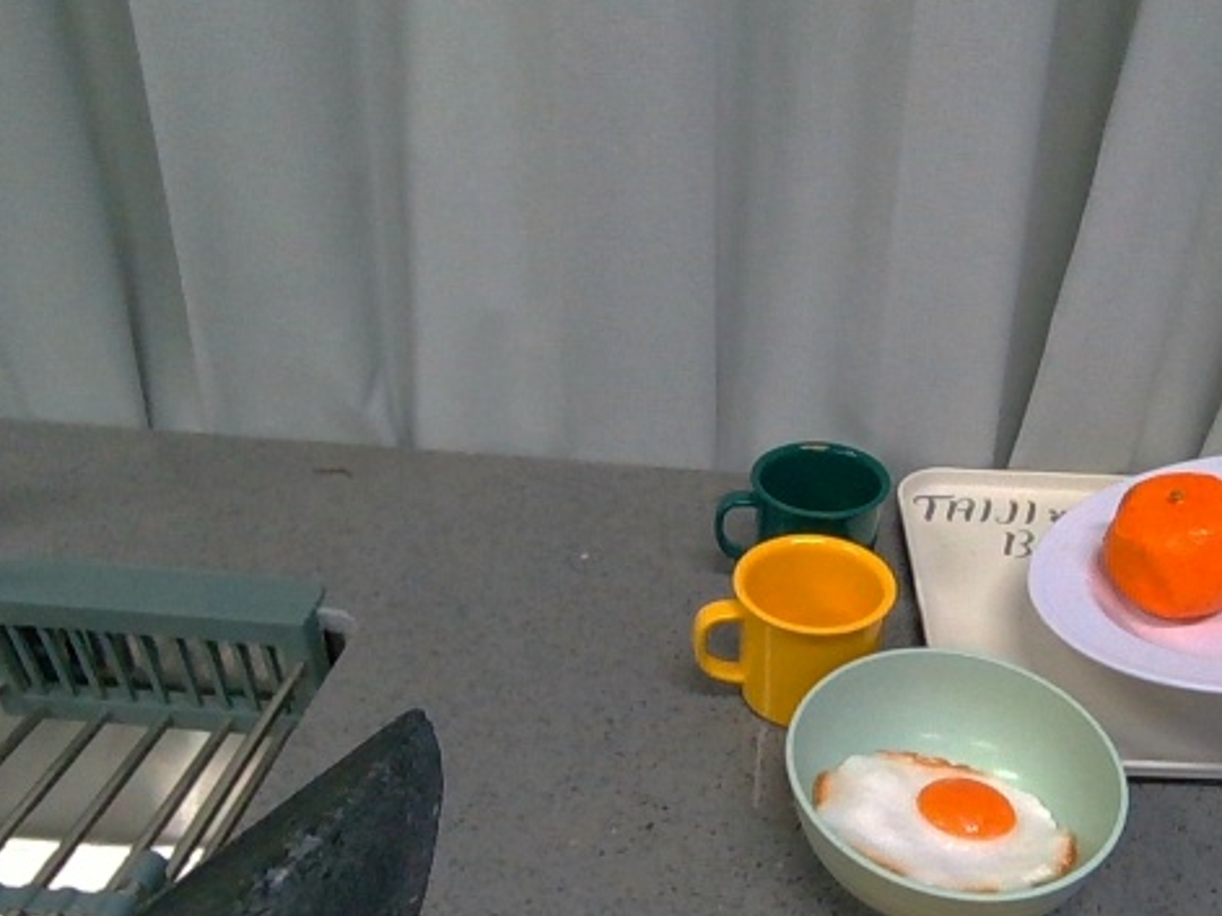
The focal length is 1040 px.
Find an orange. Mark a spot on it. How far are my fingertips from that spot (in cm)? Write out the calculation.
Where the fingertips would meet: pixel (874, 747), depth ~ 10.2 cm
Orange: pixel (1181, 546), depth ~ 50.7 cm
Ahead = object depth - fingertip depth = 50.7 - 10.2 = 40.5 cm
Right of the fingertips ~ 19.2 cm
Down from the fingertips ~ -2.5 cm
Total distance = sqrt(ahead**2 + right**2 + down**2) = sqrt(40.5**2 + 19.2**2 + (-2.5)**2) = 44.9 cm
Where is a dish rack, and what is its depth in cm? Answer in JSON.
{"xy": [123, 701], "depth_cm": 57.1}
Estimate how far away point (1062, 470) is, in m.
0.69
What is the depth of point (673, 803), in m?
0.45
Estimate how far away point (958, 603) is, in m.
0.59
